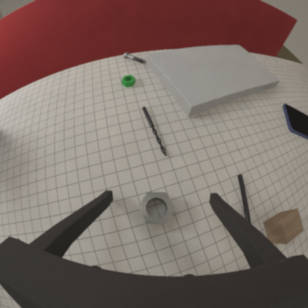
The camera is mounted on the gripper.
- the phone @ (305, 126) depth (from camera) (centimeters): 22
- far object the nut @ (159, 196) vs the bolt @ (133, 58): bolt
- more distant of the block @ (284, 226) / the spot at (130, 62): spot at (130, 62)
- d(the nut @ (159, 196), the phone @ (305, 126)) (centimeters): 32
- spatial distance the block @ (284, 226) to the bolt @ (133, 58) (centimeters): 34
